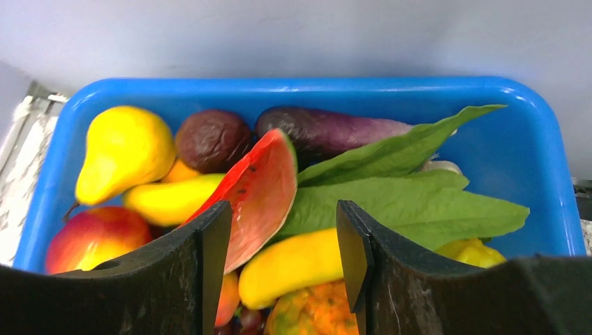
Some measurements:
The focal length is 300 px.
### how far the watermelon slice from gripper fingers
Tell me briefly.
approx 42 mm

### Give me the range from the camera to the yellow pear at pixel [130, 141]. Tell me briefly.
241 mm from the camera.

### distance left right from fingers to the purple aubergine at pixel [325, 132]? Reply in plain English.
29 mm to the right to line up with the purple aubergine at pixel [325, 132].

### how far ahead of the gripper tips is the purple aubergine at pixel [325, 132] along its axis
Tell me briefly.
Approximately 89 mm.

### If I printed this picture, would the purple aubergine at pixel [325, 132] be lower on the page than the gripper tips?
No.

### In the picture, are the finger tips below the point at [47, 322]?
No.

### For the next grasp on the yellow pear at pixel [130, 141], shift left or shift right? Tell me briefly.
Left.

